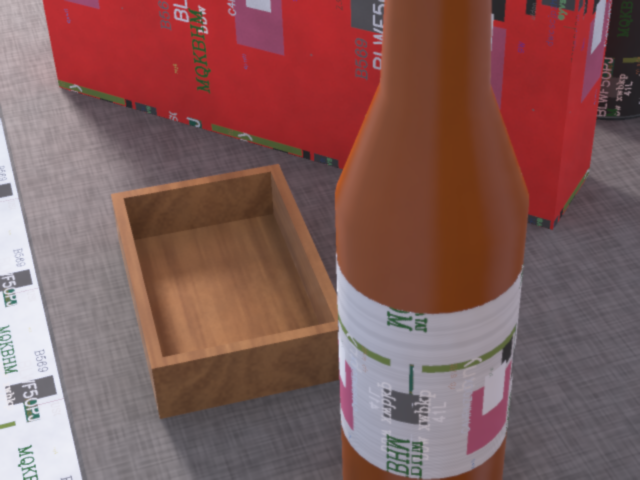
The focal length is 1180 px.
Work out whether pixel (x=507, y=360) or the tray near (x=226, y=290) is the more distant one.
the tray near (x=226, y=290)
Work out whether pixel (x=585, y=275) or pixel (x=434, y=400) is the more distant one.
pixel (x=585, y=275)
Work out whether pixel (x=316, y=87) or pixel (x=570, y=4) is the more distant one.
pixel (x=316, y=87)
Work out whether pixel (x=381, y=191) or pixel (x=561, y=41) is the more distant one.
pixel (x=561, y=41)
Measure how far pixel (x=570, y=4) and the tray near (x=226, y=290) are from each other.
roughly 19.8cm
